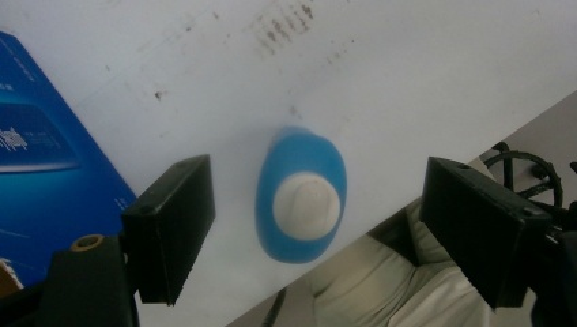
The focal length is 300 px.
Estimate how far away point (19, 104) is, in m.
0.248
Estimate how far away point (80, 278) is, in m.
0.058
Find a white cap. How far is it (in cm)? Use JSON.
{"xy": [305, 205], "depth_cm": 13.2}
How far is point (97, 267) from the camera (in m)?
0.060
